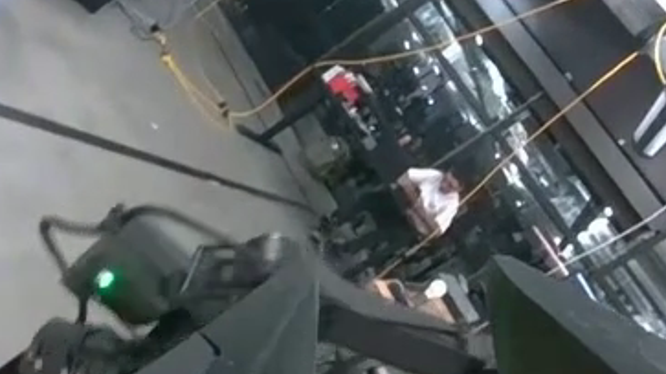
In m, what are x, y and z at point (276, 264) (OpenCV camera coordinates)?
(-0.041, 0.056, 0.432)

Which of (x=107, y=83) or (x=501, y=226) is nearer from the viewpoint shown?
(x=107, y=83)

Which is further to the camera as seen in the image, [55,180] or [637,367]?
[55,180]

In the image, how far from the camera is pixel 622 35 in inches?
157.42

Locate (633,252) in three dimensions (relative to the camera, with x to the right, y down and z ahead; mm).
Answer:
(1956, 423, 3781)

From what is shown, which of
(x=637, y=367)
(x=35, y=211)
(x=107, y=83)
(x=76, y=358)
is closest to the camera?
(x=637, y=367)

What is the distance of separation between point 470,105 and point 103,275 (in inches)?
156.12

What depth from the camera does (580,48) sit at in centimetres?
406.0

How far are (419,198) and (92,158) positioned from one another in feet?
7.302

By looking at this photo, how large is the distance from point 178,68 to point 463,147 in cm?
204.2

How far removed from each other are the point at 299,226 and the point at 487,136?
1.448 meters

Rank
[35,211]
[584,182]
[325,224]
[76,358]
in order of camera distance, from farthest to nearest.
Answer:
[325,224]
[584,182]
[35,211]
[76,358]

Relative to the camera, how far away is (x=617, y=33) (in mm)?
4009

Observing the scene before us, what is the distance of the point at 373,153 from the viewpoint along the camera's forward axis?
4.261m

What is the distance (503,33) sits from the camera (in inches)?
164.28

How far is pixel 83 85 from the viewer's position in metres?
2.816

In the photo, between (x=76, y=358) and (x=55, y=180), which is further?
(x=55, y=180)

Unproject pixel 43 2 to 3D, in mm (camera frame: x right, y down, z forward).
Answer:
(-1444, -921, 2983)

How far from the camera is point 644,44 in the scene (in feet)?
12.939

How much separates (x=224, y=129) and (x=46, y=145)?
1.907m

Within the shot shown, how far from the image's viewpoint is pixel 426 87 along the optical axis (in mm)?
4246

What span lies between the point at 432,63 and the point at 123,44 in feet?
6.823

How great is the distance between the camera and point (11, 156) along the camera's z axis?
209.7 centimetres
